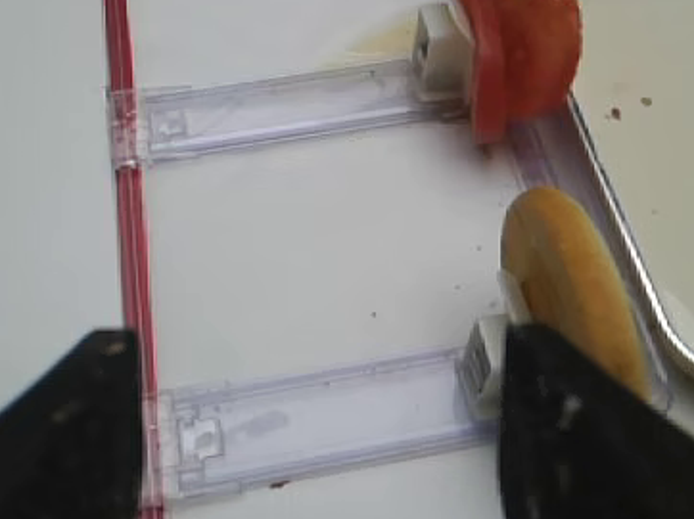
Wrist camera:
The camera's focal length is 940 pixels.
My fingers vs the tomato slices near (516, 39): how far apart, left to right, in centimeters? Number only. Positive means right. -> 7.9
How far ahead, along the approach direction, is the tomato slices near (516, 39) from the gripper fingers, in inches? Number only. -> 10.1
